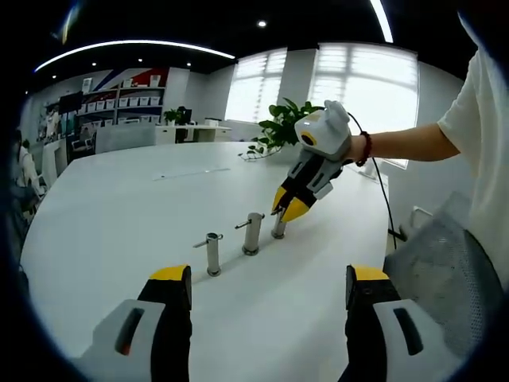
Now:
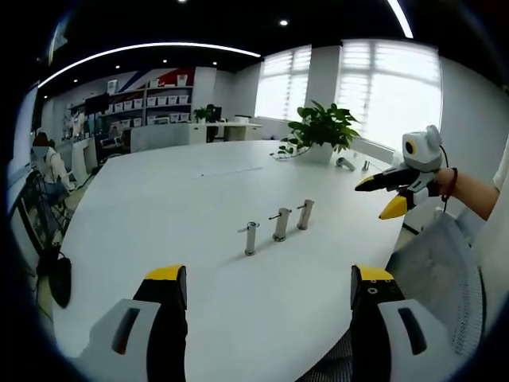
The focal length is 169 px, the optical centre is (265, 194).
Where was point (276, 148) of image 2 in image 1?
[245, 148]
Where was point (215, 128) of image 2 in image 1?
[184, 131]
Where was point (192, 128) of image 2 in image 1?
[161, 130]
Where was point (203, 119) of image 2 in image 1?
[172, 122]
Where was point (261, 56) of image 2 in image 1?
[235, 58]
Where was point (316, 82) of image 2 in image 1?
[289, 85]
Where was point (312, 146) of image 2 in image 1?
[283, 146]
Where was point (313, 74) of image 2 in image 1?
[287, 77]
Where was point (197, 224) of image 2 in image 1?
[151, 234]
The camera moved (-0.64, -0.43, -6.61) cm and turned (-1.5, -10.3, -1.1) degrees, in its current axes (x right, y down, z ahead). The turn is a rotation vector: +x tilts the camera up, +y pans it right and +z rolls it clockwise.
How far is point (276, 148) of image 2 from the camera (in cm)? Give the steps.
Match in image 1: (245, 148)
Lens distortion: small
With the camera's turn undone = (245, 148) rotated by (1.5, 10.3, 1.1) degrees = (276, 143)
Disparity in y = 143 - 148 = -5 px, too small to triangulate
Depth ~ 115.6 cm
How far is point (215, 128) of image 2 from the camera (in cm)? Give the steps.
Match in image 1: (184, 131)
Lens distortion: too large to triangulate
Depth ~ 383.7 cm
